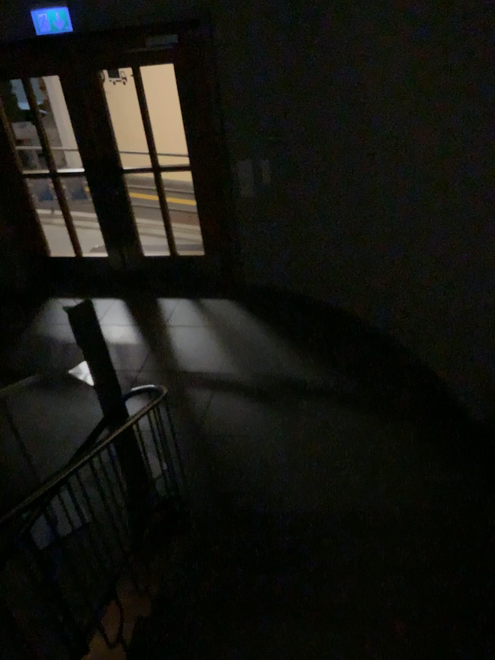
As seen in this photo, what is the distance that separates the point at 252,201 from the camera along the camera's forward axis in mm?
4996

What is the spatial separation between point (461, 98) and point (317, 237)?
1913 mm

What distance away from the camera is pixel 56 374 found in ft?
15.4

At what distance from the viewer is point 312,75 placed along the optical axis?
4.02m

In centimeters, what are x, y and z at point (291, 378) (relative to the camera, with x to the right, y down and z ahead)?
(35, 43, 429)

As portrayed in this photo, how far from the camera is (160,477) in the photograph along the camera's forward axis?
11.4 ft

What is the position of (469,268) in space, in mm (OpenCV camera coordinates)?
(1361, -334, 3385)

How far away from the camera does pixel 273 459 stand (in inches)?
143

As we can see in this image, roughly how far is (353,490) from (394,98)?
2456 millimetres

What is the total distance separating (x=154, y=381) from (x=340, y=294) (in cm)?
178

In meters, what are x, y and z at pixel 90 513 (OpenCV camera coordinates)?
(-0.69, 0.84, 2.46)

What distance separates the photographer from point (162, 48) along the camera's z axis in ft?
15.0

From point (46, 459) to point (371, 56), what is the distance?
137 inches

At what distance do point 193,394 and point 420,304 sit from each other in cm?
181

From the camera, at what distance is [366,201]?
414 centimetres

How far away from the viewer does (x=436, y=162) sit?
3.38 metres

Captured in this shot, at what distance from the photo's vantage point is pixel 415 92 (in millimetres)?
3348
